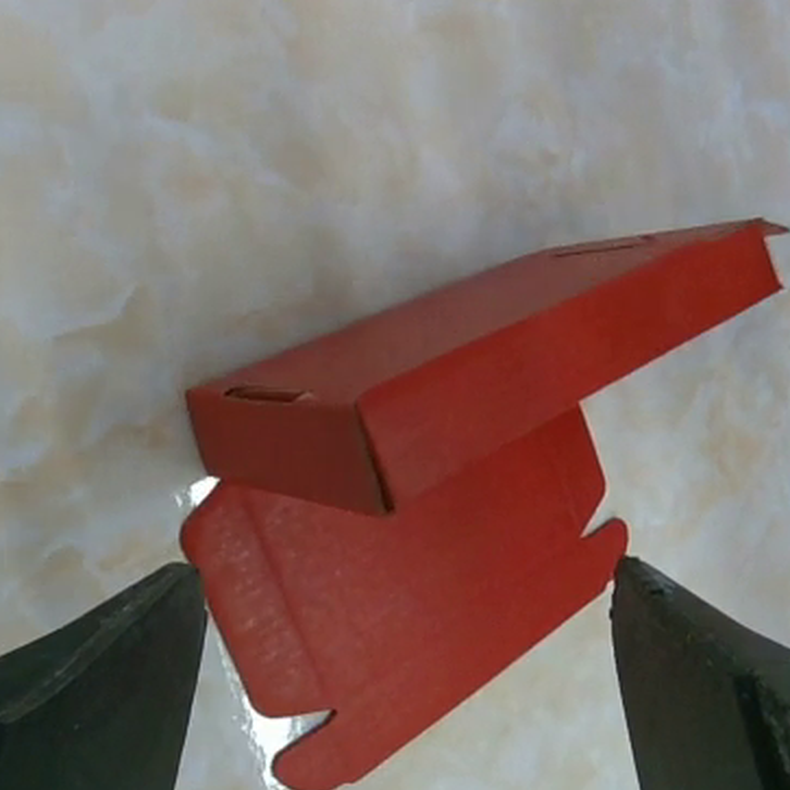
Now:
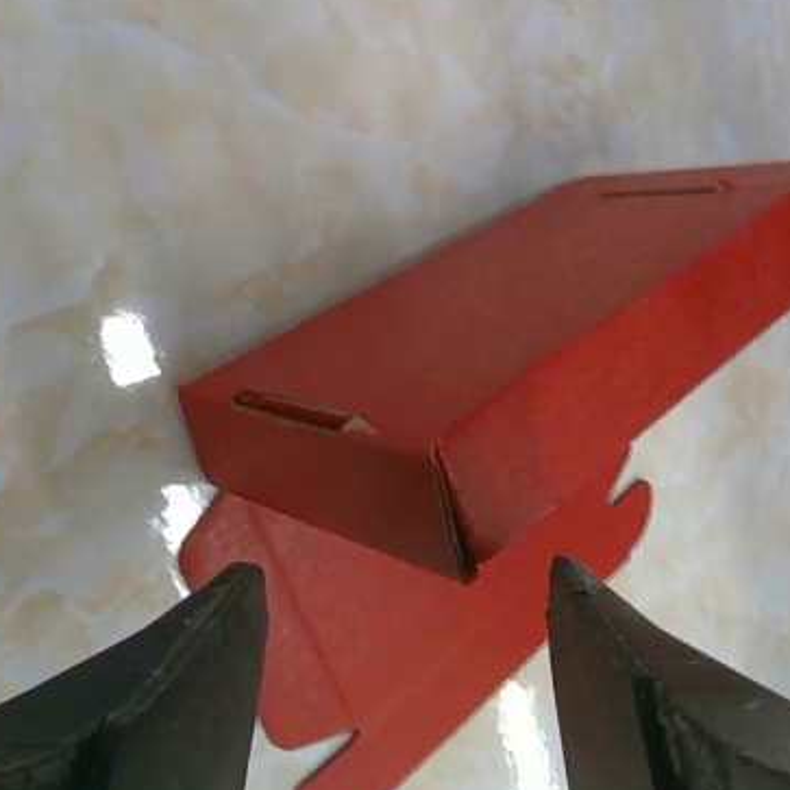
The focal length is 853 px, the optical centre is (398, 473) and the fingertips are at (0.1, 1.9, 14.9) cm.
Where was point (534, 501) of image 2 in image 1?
[446, 456]
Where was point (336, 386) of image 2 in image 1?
[300, 377]
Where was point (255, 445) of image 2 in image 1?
[236, 427]
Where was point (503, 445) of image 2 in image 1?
[420, 407]
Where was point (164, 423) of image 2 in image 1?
[173, 422]
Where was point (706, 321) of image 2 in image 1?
[612, 335]
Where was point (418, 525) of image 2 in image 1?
[347, 471]
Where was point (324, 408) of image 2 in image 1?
[285, 389]
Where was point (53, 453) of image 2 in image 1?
[82, 437]
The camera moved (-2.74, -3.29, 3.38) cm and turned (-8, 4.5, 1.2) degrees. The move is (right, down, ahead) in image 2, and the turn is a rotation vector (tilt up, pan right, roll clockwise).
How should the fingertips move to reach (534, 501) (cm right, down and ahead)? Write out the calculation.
Match in image 1: (446, 456)
Lens distortion: small
Without the rotation = (446, 456) rotated by (8, -4.5, -1.2) degrees = (377, 335)
Parallax in y = 335 − 501 = -166 px
Pixels from centre = 335 − 473 = -138 px
Depth = (focal length × move down − pixels from centre × move ahead) ÷ parallax = (853 × (-3.29) − (-138) × 3.38) ÷ (-166) = (-2806.37 − (-466.44)) ÷ (-166) = -2339.93 ÷ (-166) = 14.1 cm
Right of the camera = (x − centre x) × depth ÷ focal length = (534 − 398) × 14.1 ÷ 853 = 2.2 cm
Down from the camera = (y − centre y) × depth ÷ focal length = (501 − 473) × 14.1 ÷ 853 = 0.5 cm
From the fingertips = (right, down, depth) − fingertips = (2.2, 0.5, 14.1) − (0.1, 1.9, 14.9) = (2.1, -1.4, -0.8) cm
Is that point where the fingertips would close? maybe
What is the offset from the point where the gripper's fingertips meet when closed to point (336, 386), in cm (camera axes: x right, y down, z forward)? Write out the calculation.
Match in image 1: (300, 377)
Lens distortion: small
Without the rotation = (300, 377) rotated by (8, -4.5, -1.2) degrees = (224, 254)
Parallax in y = 254 − 386 = -132 px
Pixels from centre = 254 − 473 = -219 px
Depth = (focal length × move down − pixels from centre × move ahead) ÷ parallax = (853 × (-3.29) − (-219) × 3.38) ÷ (-132) = (-2806.37 − (-740.22)) ÷ (-132) = -2066.15 ÷ (-132) = 15.7 cm
Right of the camera = (x − centre x) × depth ÷ focal length = (336 − 398) × 15.7 ÷ 853 = -1.1 cm
Down from the camera = (y − centre y) × depth ÷ focal length = (386 − 473) × 15.7 ÷ 853 = -1.6 cm
From the fingertips = (right, down, depth) − fingertips = (-1.1, -1.6, 15.7) − (0.1, 1.9, 14.9) = (-1.2, -3.5, 0.8) cm
Is that point where the fingertips would close? no
